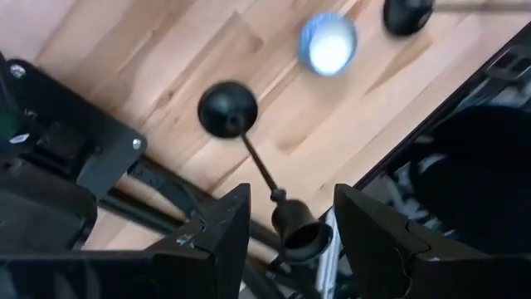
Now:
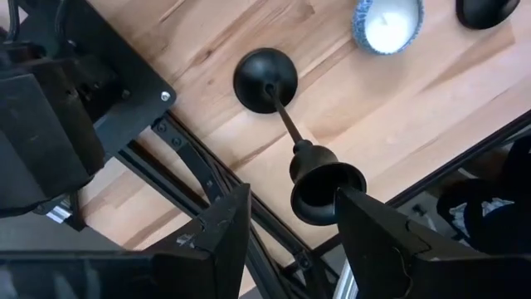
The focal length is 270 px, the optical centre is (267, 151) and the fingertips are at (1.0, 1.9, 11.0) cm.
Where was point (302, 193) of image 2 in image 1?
[287, 241]
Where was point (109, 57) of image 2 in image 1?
[73, 119]
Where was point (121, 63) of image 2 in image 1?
[87, 122]
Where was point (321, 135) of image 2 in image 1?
[286, 147]
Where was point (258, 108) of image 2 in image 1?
[225, 134]
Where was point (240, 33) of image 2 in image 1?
[197, 72]
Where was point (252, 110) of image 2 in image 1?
[220, 136]
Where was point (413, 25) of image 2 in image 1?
[350, 45]
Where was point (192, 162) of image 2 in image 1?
[173, 196]
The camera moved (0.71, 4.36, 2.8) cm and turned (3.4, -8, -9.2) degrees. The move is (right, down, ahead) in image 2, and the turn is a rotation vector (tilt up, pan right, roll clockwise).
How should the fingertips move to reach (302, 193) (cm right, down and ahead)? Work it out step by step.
Match in image 1: (287, 241)
Lens distortion: small
Corrected for the turn = (287, 241) rotated by (-3.4, 8, 9.2) degrees = (310, 266)
Shift in y = 266 − 193 = 73 px
Pixels from centre = 266 − 151 = 115 px
Depth = (focal length × move down − pixels from centre × move ahead) / shift = (270 × 4.36 − 115 × 2.8) / 73 = (1177.2 − 322) / 73 = 855.2 / 73 = 11.7 cm
Right of the camera = (x − centre x) × depth / focal length = (302 − 267) × 11.7 / 270 = 1.5 cm
Down from the camera = (y − centre y) × depth / focal length = (193 − 151) × 11.7 / 270 = 1.8 cm
From the fingertips = (right, down, depth) − fingertips = (1.5, 1.8, 11.7) − (1.0, 1.9, 11.0) = (0.5, -0.1, 0.7) cm
Between the fingers? maybe
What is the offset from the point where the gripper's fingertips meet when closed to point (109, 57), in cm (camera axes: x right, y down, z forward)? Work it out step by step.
Match in image 1: (73, 119)
Lens distortion: small
Corrected for the turn = (73, 119) rotated by (-3.4, 8, 9.2) degrees = (132, 112)
Shift in y = 112 − 57 = 55 px
Pixels from centre = 112 − 151 = -39 px
Depth = (focal length × move down − pixels from centre × move ahead) / shift = (270 × 4.36 − (-39) × 2.8) / 55 = (1177.2 − (-109.2)) / 55 = 1286.4 / 55 = 23.4 cm
Right of the camera ≈ -13.9 cm
Down from the camera ≈ -8.3 cm
From the fingertips = (right, down, depth) − fingertips = (-13.9, -8.3, 23.4) − (1.0, 1.9, 11.0) = (-14.9, -10.2, 12.4) cm
Between the fingers? no
